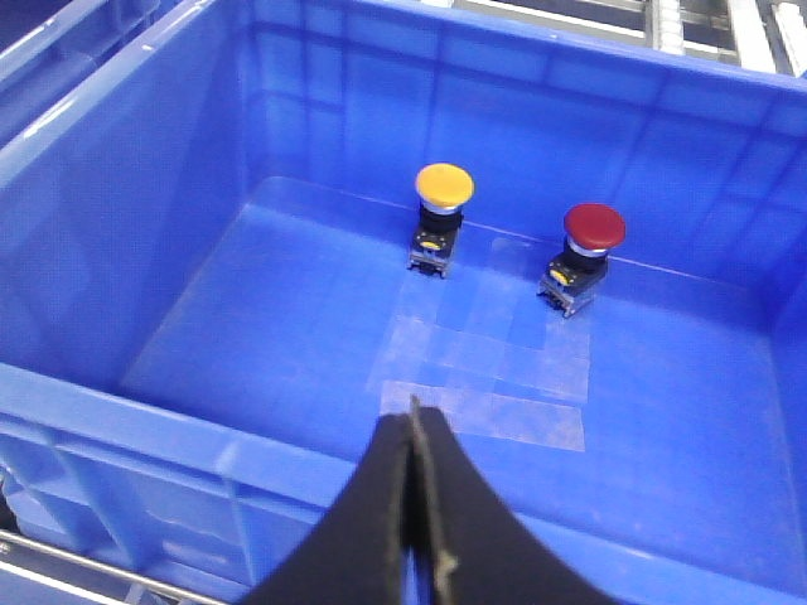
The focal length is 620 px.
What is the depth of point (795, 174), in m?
0.400
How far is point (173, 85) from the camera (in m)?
0.354
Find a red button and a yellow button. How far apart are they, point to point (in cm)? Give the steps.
Red button: at (594, 226), depth ≈ 39.5 cm
Yellow button: at (444, 185), depth ≈ 40.6 cm
Difference in the image plane ≈ 9.8 cm
Depth difference = 40.6 - 39.5 = 1.1 cm
Total distance = sqrt(difference in the image plane^2 + depth difference^2) = sqrt(9.8^2 + 1.1^2) = 9.9 cm
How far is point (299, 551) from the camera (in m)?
0.071
